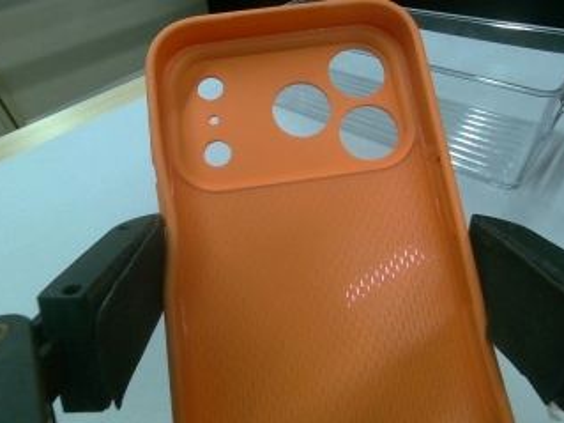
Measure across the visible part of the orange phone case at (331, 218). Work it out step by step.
Actual span: about 6.7 cm
Opposite edges: (169, 231), (460, 208)
Span in the image = sqrt((460 - 169)^2 + (231 - 208)^2) = 292 px
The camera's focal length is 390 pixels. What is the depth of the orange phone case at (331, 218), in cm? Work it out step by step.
Distance = focal length * actual span / span in the image = 390 * 6.7 / 292 = 8.9 cm
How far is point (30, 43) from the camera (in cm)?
125.4
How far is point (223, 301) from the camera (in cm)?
9.0
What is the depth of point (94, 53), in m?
1.414
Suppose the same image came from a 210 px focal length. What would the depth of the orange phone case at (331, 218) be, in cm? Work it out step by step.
Distance = focal length * actual span / span in the image = 210 * 6.7 / 292 = 4.8 cm
